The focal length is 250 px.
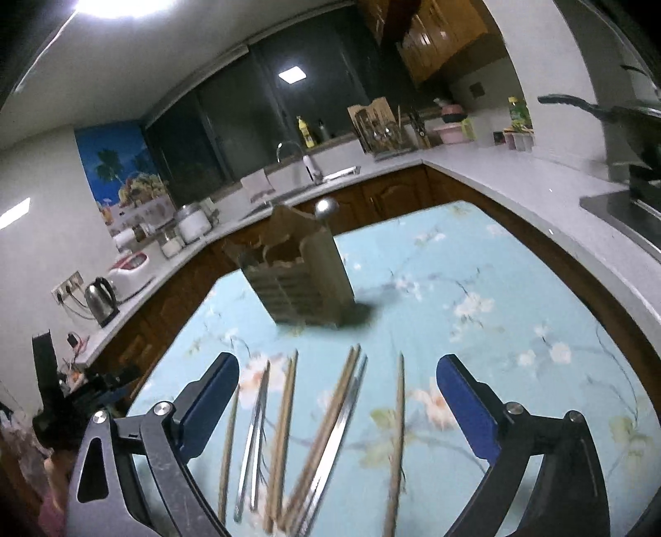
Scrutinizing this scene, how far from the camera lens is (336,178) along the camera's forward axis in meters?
1.550

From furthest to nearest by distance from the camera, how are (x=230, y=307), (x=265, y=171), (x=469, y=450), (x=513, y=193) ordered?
(x=265, y=171)
(x=230, y=307)
(x=513, y=193)
(x=469, y=450)

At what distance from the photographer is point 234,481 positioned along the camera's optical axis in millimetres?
198

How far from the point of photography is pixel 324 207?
347 mm

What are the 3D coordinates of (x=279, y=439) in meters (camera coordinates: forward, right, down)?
(0.233, -0.061, 0.169)

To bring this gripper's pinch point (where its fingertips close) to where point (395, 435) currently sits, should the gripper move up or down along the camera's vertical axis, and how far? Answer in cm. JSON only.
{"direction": "down", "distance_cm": 10.4}

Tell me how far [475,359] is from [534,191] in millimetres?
401

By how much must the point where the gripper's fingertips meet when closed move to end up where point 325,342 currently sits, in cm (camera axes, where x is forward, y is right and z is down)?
(22.3, -1.6, 4.6)

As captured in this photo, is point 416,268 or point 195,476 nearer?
point 195,476

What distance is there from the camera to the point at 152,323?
3.346 feet

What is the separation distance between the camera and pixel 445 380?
0.323 ft

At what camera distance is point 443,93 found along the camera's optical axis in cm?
141.1

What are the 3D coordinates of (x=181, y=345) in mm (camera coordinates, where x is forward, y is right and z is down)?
(509, -364, 147)

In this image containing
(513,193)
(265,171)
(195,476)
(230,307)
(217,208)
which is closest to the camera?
(195,476)

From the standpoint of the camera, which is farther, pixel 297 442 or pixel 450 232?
pixel 450 232

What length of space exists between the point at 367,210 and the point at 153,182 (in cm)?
205.9

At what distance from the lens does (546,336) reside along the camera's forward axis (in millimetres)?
203

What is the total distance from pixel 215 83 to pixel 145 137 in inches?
36.31

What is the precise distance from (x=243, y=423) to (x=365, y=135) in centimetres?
164.6

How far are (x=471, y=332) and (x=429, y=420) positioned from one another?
0.388ft

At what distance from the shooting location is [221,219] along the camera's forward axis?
2.040 metres

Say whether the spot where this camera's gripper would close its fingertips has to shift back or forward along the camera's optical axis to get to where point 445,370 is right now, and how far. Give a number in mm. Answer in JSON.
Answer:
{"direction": "back", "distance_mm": 30}

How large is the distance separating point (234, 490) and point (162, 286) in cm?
127.8

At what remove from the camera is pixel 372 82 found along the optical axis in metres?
1.462

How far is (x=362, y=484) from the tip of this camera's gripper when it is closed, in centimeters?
14.4

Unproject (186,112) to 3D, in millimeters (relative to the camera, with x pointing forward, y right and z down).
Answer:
(1678, -1404, -1603)

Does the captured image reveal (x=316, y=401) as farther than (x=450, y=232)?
No
